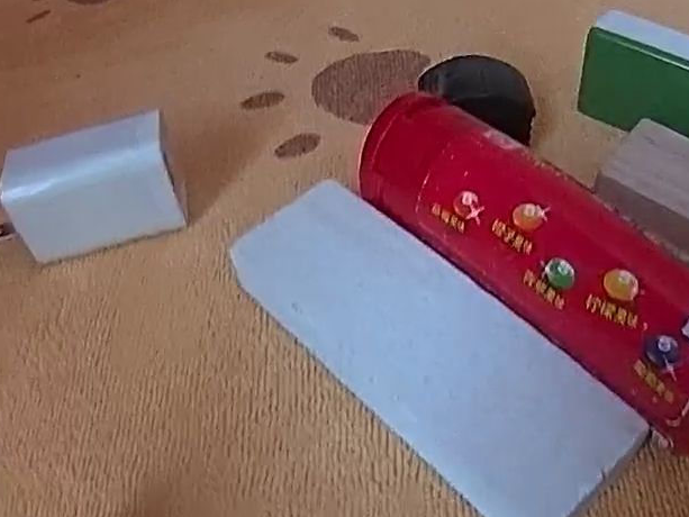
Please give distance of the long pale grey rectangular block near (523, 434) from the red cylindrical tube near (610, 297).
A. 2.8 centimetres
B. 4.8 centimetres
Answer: A
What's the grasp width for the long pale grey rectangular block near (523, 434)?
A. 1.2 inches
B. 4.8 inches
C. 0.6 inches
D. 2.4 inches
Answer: A
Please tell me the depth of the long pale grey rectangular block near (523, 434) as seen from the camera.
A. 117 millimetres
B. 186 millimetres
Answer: A
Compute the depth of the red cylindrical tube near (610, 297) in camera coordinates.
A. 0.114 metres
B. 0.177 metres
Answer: A
